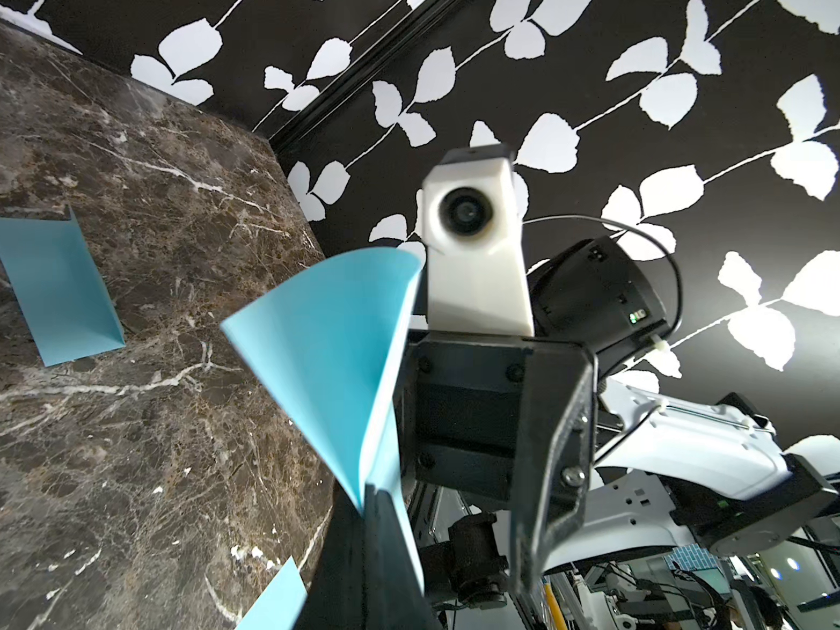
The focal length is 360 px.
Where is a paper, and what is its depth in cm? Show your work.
Location: (58, 285)
Edges: (30, 219), (87, 356)
Size in the image = sqrt((87 - 30)^2 + (356 - 219)^2) = 148 px
Actual size: about 11.8 cm
Distance = focal length * actual size / size in the image = 360 * 11.8 / 148 = 28.7 cm
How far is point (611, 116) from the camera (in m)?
0.631
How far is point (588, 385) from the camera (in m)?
0.122
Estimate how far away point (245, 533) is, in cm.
33.9
